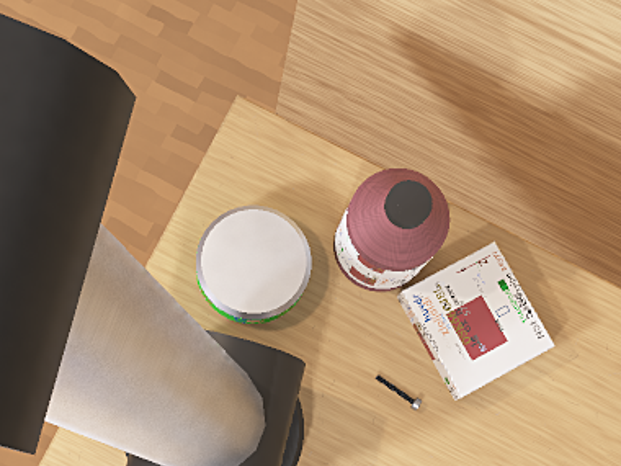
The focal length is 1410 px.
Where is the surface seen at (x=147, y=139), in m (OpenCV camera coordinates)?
(-0.235, -0.134, 2.031)

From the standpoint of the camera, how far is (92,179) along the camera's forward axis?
0.392 m

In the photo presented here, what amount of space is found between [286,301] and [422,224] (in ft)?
0.452

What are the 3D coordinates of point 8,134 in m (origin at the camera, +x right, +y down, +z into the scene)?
(-0.079, -0.026, 0.366)

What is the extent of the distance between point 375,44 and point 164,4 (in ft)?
2.763

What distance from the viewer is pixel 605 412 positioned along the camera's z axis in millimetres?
1067

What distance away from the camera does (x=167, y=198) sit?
6.618 feet

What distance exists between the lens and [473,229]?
1086mm

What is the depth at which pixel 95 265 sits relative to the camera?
1.499 feet

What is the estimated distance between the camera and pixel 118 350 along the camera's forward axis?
1.667ft

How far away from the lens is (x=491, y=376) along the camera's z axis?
3.397 feet

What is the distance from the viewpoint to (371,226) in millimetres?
950

